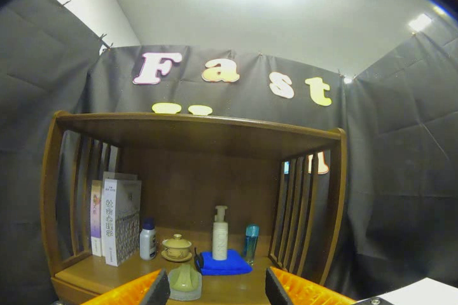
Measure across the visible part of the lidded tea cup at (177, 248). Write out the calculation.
True span: about 8.5 cm
Edges: (161, 248), (193, 248)
Span in the image = 193 - 161 = 32 px
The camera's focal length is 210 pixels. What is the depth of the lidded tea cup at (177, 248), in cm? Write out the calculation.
Distance from the camera = focal length * true span / span in the image = 210 * 8.5 / 32 = 55.8 cm
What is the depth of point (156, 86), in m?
1.096
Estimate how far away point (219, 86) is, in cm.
111.9
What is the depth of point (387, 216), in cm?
75.5
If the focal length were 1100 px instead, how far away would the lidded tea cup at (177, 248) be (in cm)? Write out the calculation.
Distance from the camera = focal length * true span / span in the image = 1100 * 8.5 / 32 = 292.2 cm
